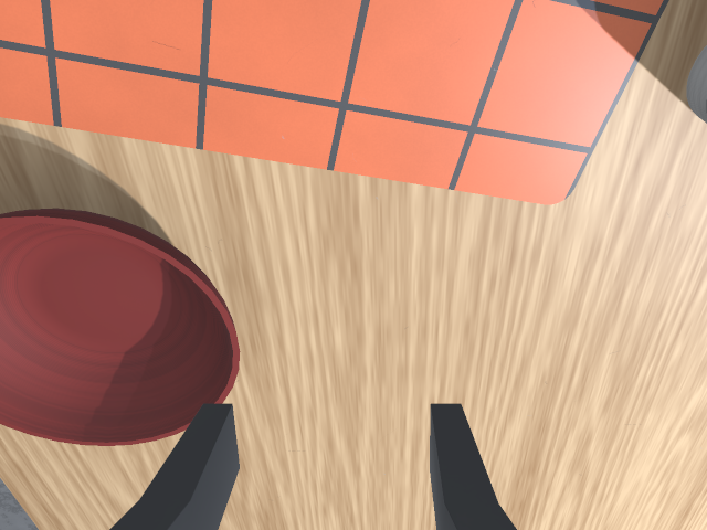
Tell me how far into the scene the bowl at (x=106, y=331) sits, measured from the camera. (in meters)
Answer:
0.29 meters
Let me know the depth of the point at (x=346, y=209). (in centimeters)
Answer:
26 centimeters
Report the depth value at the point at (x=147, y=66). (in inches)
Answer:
8 inches
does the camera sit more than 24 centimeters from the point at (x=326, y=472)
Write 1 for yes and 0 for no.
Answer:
1
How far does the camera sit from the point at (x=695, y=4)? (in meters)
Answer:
0.21 meters
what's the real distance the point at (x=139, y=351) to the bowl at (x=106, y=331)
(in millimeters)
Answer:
19 millimeters
